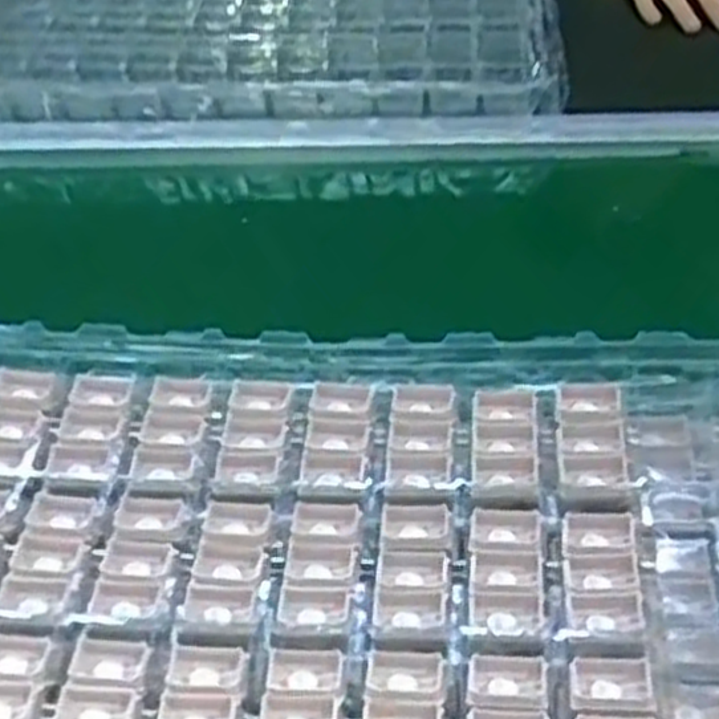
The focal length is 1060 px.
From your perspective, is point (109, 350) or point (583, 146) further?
point (583, 146)

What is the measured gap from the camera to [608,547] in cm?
48.4

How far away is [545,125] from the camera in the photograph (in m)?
0.838

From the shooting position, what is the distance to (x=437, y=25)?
3.142 ft

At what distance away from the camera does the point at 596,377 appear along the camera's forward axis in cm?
55.7

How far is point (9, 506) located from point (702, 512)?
13.48 inches

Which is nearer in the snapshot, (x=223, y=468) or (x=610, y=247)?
(x=223, y=468)

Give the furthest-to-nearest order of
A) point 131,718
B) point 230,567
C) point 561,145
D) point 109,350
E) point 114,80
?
point 114,80, point 561,145, point 109,350, point 230,567, point 131,718

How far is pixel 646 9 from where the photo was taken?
3.271 ft

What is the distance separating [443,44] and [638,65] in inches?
8.38

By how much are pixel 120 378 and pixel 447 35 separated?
50.7 cm

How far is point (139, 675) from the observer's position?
45.0cm

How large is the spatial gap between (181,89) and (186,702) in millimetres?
574

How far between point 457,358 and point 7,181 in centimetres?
50.9

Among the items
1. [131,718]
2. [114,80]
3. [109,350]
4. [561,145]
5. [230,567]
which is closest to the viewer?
[131,718]

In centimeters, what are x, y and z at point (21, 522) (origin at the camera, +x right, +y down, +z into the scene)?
(-16.4, 7.9, 51.4)

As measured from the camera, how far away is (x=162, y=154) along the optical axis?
0.862m

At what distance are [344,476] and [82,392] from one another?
0.155 metres

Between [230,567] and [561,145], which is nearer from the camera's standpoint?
[230,567]

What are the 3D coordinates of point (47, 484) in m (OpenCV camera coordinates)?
(-0.157, 0.063, 0.534)

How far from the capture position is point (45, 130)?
2.853 ft

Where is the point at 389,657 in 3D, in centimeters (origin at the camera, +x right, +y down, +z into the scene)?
(1.3, 13.0, 45.3)

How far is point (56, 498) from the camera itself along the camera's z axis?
52.7 centimetres
